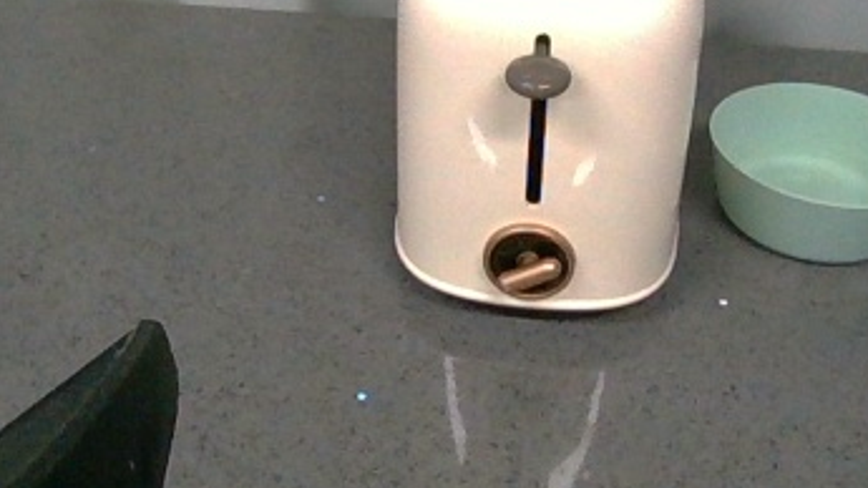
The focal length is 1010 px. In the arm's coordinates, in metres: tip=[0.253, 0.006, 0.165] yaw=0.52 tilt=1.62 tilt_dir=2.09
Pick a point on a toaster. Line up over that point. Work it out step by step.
Toaster: pixel (547, 61)
Spot straight below the gripper: below the picture
Offset right in the picture ≈ 0.022 m
Offset up in the picture ≈ 0.263 m
Picture right, in the arm's axes = (cos(yaw), sin(yaw)) = (cos(0.52), sin(0.52)) = (0.868, 0.497)
Picture up, in the arm's axes = (-sin(yaw), cos(yaw)) = (-0.497, 0.868)
Move = offset right * picture right + offset up * picture up = 0.022 * (0.868, 0.497) + 0.263 * (-0.497, 0.868) = (-0.112, 0.239) m
Target = tip + move = (0.253, 0.006) + (-0.112, 0.239) = (0.141, 0.245) m
Distance to move = sqrt((-0.112)^2 + 0.239^2) = 0.264 m
Lined up before the move (within 0.02 m)? 0.264 >= 0.02, so no
